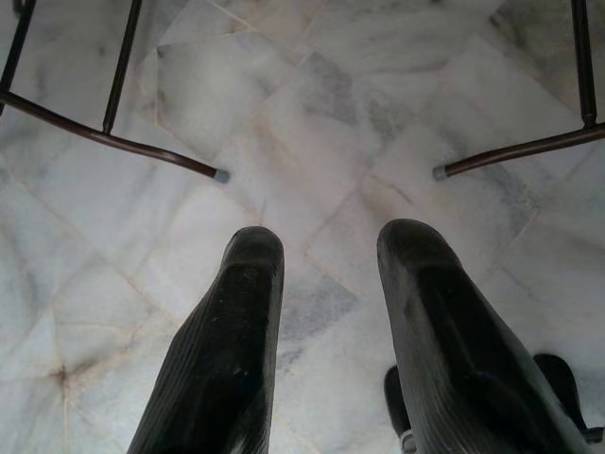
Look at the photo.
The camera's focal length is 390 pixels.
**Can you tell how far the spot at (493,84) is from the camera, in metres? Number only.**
0.797

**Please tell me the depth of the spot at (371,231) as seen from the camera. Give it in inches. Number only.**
28.4

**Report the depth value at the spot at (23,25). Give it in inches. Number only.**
31.4

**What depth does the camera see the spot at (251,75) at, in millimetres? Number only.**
862

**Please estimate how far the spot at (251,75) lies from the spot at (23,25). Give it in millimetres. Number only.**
481

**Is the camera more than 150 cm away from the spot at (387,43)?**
nope

